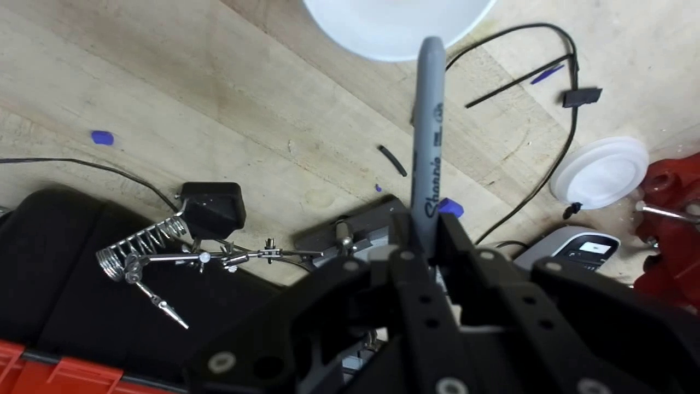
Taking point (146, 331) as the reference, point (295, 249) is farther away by 130mm.
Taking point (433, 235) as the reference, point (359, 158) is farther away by 232mm.
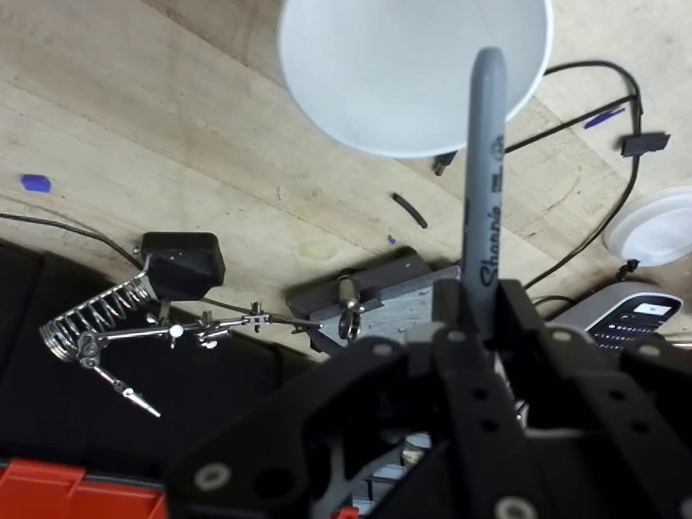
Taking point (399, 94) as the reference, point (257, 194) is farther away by 183mm.
